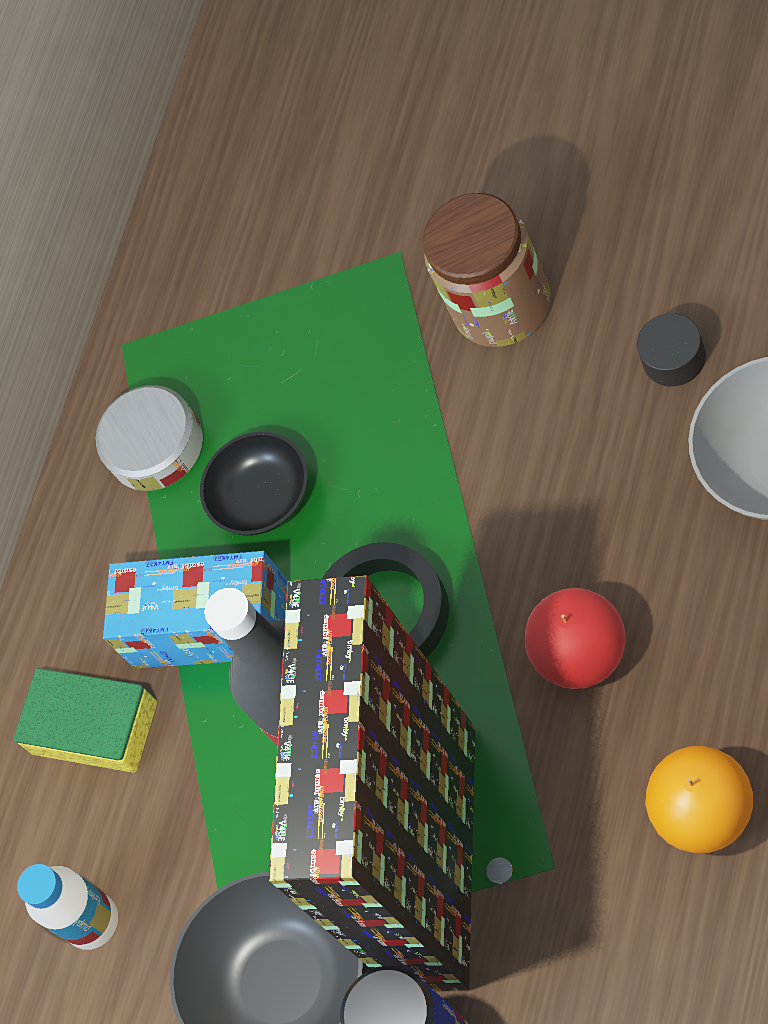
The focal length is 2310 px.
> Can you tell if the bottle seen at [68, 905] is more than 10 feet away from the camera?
Nope.
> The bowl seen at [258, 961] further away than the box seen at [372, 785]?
Yep.
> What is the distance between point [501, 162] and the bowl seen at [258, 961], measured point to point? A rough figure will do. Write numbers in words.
Two feet.
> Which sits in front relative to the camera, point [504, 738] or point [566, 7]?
Point [504, 738].
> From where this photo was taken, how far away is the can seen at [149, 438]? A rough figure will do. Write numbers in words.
Six feet.
